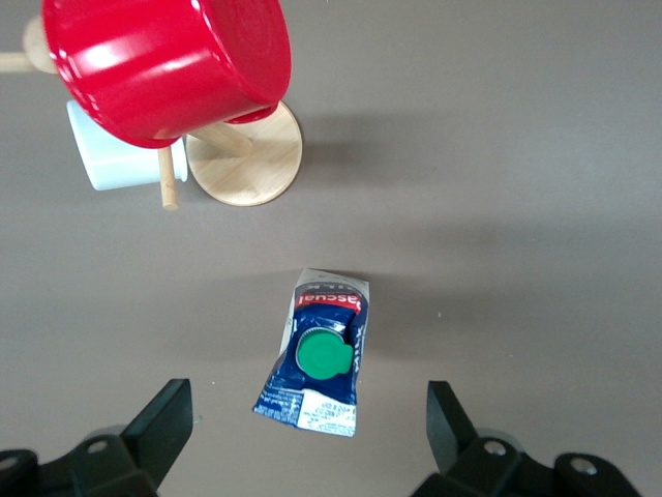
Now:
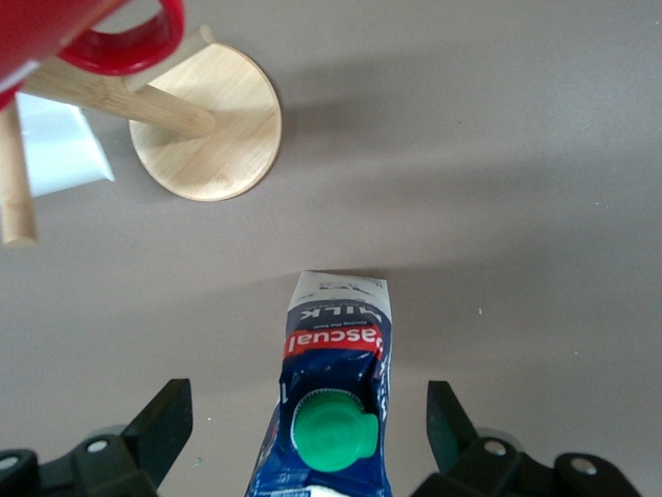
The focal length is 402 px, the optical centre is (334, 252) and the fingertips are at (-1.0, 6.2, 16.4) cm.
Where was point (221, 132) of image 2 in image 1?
[256, 155]
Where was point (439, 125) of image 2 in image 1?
[419, 169]
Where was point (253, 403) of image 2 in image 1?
[252, 372]
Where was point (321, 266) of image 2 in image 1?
[319, 266]
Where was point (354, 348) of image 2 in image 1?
[341, 305]
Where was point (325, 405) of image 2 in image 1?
[320, 335]
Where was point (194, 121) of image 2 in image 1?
[240, 145]
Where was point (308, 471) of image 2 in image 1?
[304, 380]
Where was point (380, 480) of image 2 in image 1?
[350, 389]
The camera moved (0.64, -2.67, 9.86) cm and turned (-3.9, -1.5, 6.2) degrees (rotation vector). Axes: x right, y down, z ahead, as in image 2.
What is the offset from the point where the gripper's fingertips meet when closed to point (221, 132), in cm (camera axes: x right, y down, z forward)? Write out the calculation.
Same point in image 1: (256, 155)
Lens distortion: small
With the camera's turn undone = (256, 155) rotated by (3.9, 1.5, -6.2) degrees = (254, 135)
Parallax in x = 254 - 221 = 33 px
Pixels from centre = 254 - 334 = -80 px
Depth = (focal length · move right - pixels from centre · move ahead) / parallax = (402 · 0.64 - (-80) · 9.86) / 33 = (257.28 - (-788.8)) / 33 = 1046.08 / 33 = 31.7 cm
Right of the camera = (x - centre x) · depth / focal length = (221 - 334) · 31.7 / 402 = -8.9 cm
Down from the camera = (y - centre y) · depth / focal length = (132 - 252) · 31.7 / 402 = -9.5 cm
Offset = (right, down, depth) - fingertips = (-8.9, -9.5, 31.7) - (-1.0, 6.2, 16.4) = (-7.9, -15.7, 15.3) cm
If I closed now, would that point be between the fingertips? no
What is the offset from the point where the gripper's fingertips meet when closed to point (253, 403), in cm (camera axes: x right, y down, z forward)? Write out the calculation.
Same point in image 1: (252, 372)
Lens distortion: small
With the camera's turn undone = (252, 372) rotated by (3.9, 1.5, -6.2) degrees = (276, 350)
Parallax in y = 350 - 403 = -53 px
Pixels from centre = 350 - 252 = 98 px
Depth = (focal length · move down - pixels from centre · move ahead) / parallax = (402 · (-2.67) - 98 · 9.86) / (-53) = (-1073.34 - 966.28) / (-53) = -2039.62 / (-53) = 38.5 cm
Right of the camera = (x - centre x) · depth / focal length = (253 - 334) · 38.5 / 402 = -7.8 cm
Down from the camera = (y - centre y) · depth / focal length = (403 - 252) · 38.5 / 402 = 14.5 cm
Offset = (right, down, depth) - fingertips = (-7.8, 14.5, 38.5) - (-1.0, 6.2, 16.4) = (-6.8, 8.3, 22.1) cm
If I closed now, would that point be between the fingertips? no
